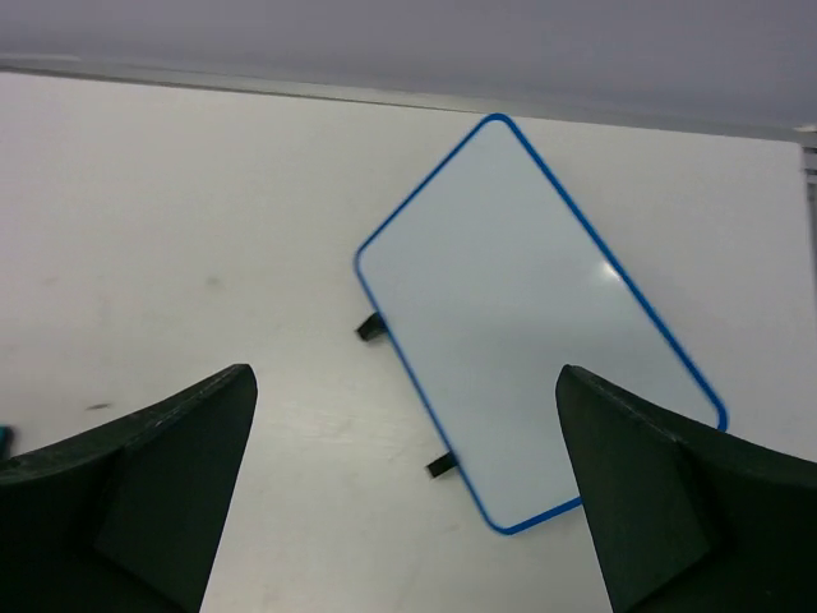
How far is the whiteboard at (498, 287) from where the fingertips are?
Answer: about 29.1 cm
